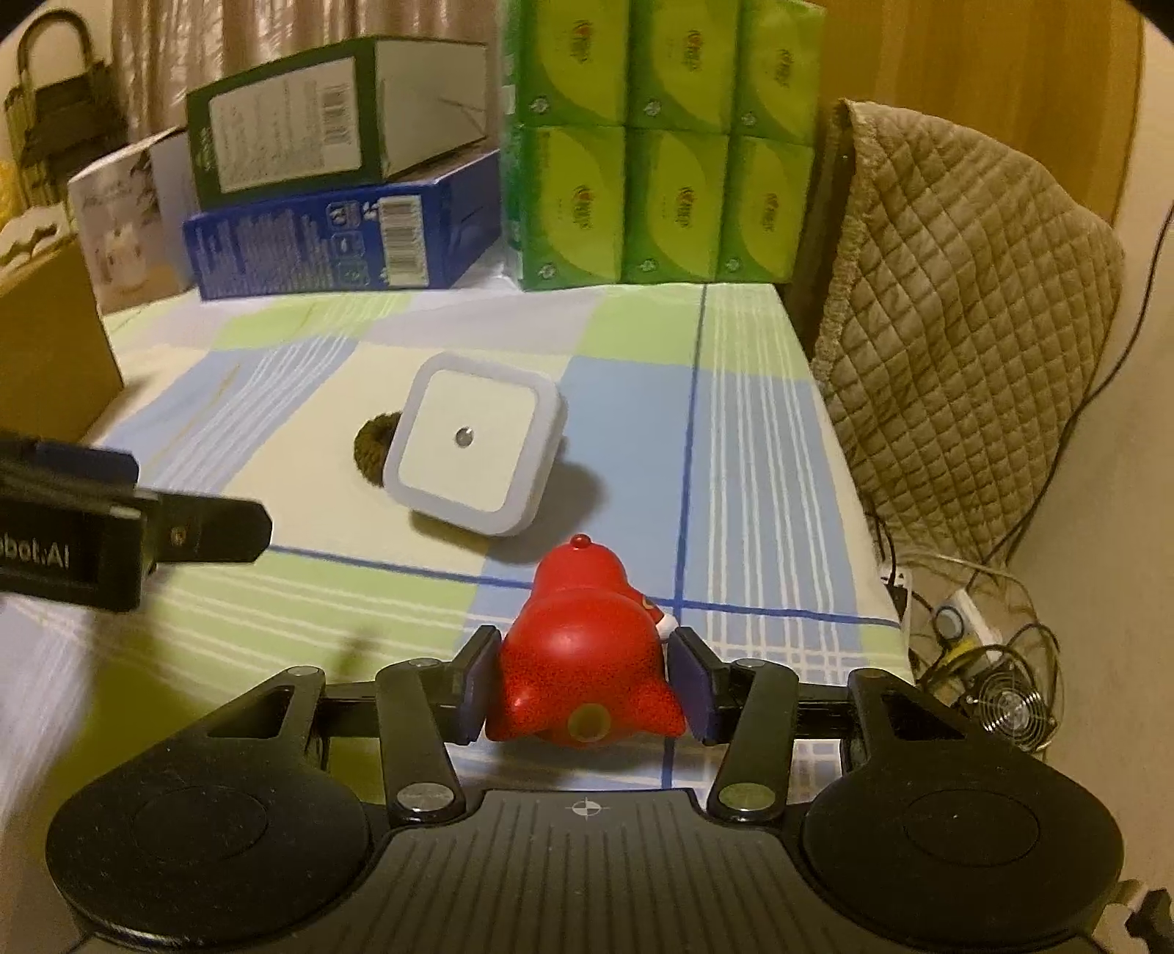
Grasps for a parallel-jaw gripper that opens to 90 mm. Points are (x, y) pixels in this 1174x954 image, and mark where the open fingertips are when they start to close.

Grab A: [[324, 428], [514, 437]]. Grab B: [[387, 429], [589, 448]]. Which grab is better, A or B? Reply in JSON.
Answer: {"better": "B", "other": "finger_hits_object"}

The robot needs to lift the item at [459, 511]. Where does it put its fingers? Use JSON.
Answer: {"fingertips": [[383, 436], [571, 487]]}

